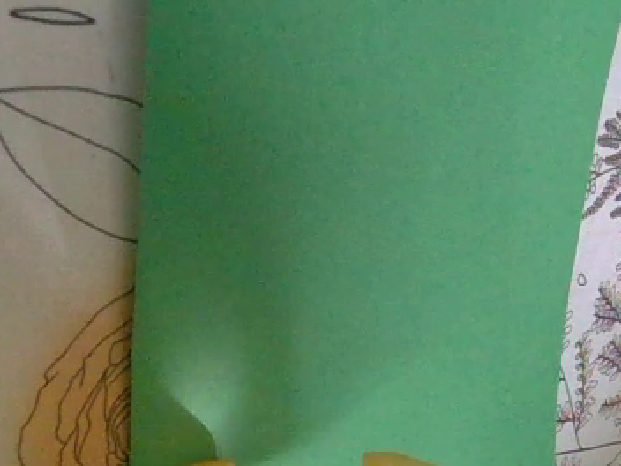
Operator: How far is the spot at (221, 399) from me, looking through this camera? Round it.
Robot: I'd estimate 0.09 m.
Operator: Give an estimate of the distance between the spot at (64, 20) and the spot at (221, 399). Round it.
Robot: It's about 0.05 m.
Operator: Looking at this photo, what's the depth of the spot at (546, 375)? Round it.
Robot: I'd say 0.14 m.
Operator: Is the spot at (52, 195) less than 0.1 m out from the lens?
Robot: Yes.
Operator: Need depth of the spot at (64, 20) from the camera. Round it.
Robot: 0.06 m, roughly.
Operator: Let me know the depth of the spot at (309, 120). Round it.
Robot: Close to 0.09 m.
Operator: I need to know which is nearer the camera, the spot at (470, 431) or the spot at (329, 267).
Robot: It's the spot at (329, 267).
